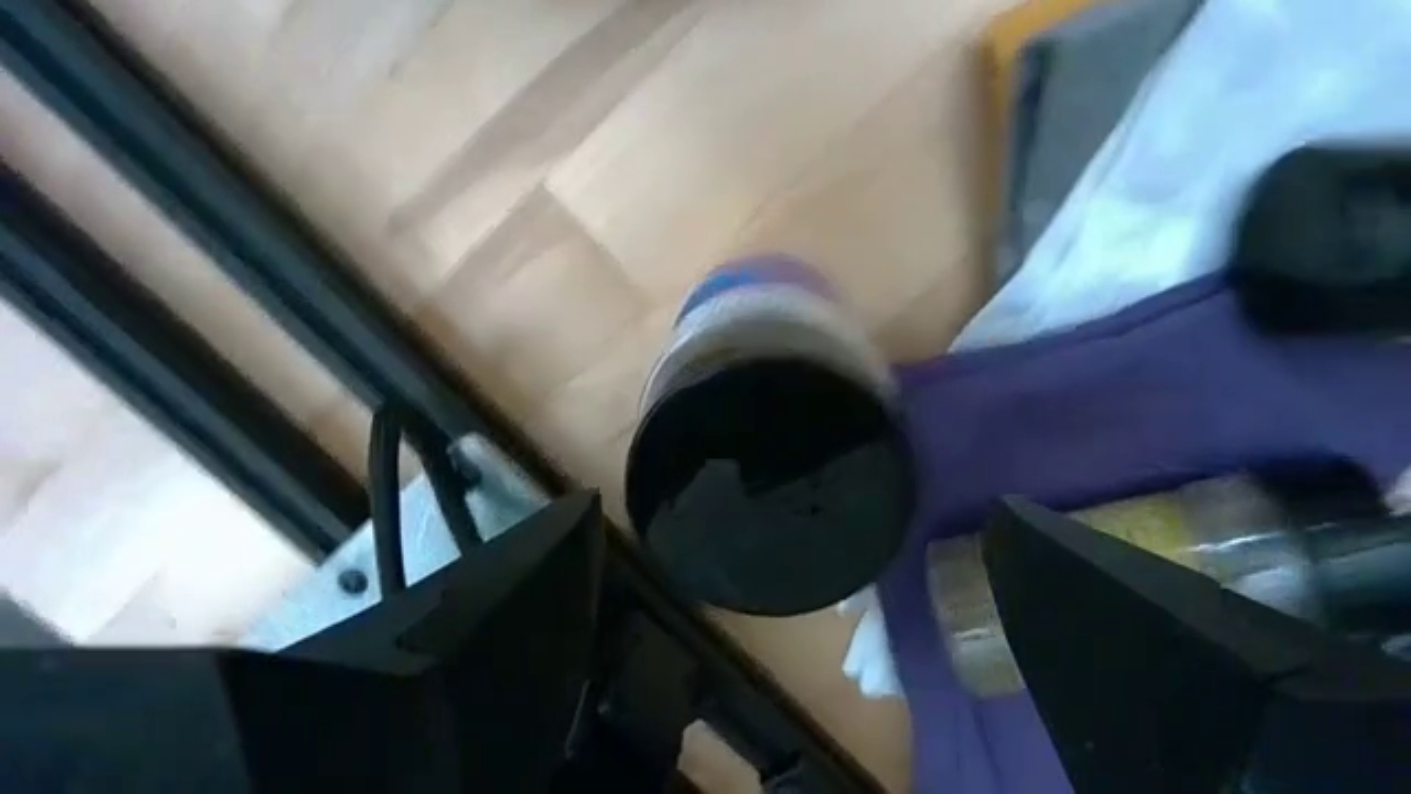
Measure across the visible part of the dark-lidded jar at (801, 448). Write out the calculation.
Physical span ≈ 4.0 cm
Opposite edges: (636, 432), (910, 459)
Span in the image = √((910 − 636)² + (459 − 432)²) = 275 px
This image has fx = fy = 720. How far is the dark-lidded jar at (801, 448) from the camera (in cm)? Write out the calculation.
Distance from the camera = focal length × physical span / span in the image = 720 × 4.0 / 275 = 10.5 cm
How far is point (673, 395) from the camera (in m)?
0.10
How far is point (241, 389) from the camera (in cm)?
21.6
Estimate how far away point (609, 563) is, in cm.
21.9
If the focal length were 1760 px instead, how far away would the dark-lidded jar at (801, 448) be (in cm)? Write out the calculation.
Distance from the camera = focal length × physical span / span in the image = 1760 × 4.0 / 275 = 25.6 cm
